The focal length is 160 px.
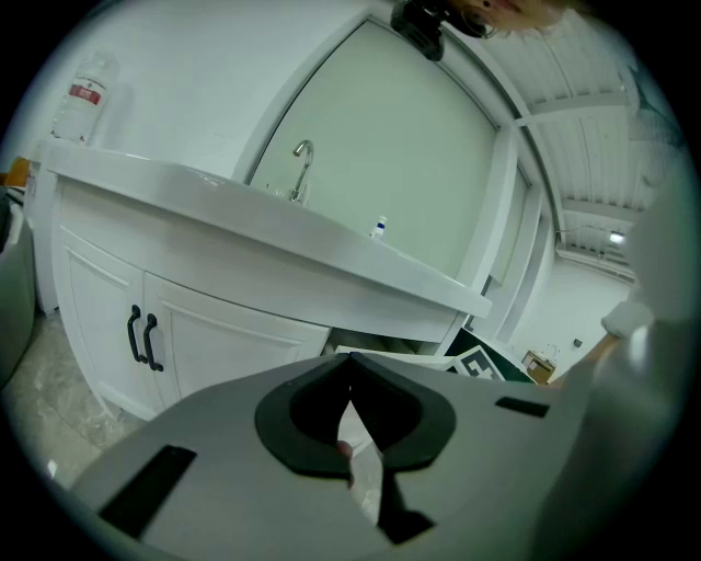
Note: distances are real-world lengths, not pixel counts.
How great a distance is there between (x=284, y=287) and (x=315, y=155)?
777 millimetres

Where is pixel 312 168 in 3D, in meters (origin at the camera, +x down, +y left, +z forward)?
(-0.529, 0.170, 0.699)

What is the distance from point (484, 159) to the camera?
1017 millimetres

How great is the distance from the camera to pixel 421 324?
0.31m

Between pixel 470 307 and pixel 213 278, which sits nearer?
pixel 213 278

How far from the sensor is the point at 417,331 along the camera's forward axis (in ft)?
1.02

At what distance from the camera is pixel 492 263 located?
45.14 inches

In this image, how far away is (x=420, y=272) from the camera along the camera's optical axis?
0.718ft

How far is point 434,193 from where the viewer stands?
94.8cm

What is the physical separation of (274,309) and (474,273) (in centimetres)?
143.0

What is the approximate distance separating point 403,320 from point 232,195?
0.30m

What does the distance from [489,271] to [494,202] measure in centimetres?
59.1

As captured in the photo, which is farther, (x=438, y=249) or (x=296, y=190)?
(x=438, y=249)

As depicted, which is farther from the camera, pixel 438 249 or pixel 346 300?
pixel 438 249

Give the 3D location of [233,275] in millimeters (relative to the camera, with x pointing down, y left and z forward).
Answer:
(-3, 141, 181)

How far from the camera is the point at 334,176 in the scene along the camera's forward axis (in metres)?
0.74

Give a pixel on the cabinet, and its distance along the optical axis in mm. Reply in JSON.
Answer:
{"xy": [218, 329], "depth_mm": 193}

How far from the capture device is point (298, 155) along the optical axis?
0.39 metres
